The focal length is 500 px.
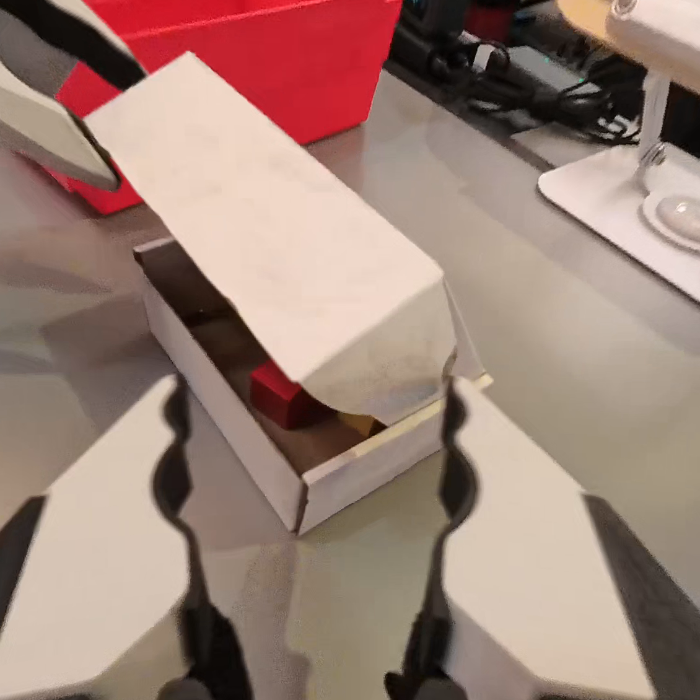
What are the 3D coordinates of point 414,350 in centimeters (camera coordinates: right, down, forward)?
(1.8, 0.2, 14.9)

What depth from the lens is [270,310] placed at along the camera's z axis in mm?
142

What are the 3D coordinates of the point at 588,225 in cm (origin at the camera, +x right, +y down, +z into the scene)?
(18.9, -9.4, 43.4)

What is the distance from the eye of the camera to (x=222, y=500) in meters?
0.223

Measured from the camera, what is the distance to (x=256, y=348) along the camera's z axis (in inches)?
11.36

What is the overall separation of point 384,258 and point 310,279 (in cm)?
2.1

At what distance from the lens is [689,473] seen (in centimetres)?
28.1

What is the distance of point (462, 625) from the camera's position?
64mm

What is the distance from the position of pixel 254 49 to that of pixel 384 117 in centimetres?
18.7

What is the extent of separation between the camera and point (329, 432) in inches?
10.17

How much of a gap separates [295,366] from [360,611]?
0.418 feet

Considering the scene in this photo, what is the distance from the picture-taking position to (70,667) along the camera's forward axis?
0.055 metres

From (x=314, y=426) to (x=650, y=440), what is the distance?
0.195m

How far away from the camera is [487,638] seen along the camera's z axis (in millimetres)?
62

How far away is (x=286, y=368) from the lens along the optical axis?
0.438 feet

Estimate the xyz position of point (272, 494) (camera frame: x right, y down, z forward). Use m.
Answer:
(-0.036, 0.066, 0.216)
